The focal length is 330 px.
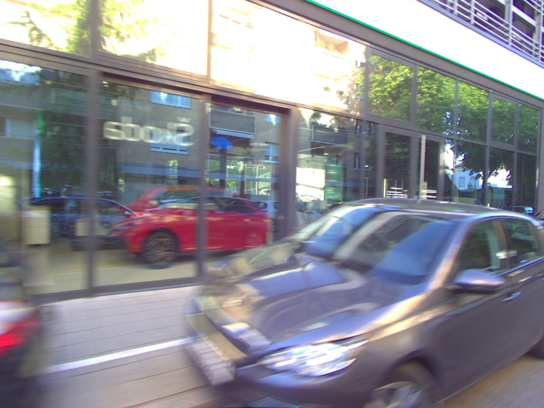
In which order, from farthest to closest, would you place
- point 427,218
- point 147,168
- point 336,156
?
point 336,156
point 147,168
point 427,218

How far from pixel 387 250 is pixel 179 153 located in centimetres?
1843

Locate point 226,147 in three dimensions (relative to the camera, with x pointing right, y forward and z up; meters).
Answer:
(-3.25, 23.84, 3.92)

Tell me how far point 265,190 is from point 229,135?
14.9ft

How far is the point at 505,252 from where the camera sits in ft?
9.33

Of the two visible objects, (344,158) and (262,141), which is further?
(344,158)

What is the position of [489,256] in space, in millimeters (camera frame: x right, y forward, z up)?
(1813, 2885, -423)

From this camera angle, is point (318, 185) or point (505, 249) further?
point (318, 185)

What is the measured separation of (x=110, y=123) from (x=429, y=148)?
20979 millimetres

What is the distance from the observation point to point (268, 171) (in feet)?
79.2

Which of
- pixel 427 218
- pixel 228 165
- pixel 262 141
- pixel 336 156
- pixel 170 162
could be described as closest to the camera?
pixel 427 218

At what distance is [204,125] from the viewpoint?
17.4 feet

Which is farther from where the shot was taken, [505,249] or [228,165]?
[228,165]

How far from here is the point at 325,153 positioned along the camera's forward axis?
92.5 feet

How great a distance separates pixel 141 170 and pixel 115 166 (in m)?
1.44

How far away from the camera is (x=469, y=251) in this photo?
12.9 ft

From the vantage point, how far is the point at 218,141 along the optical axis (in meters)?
21.1

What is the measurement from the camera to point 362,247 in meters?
3.93

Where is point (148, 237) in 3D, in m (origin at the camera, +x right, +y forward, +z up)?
(-2.58, 6.86, -0.67)

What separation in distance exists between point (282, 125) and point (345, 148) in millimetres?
22693

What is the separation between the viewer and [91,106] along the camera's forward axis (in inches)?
170

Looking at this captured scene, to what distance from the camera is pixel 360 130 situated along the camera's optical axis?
23.3ft

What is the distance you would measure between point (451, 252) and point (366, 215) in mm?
1453
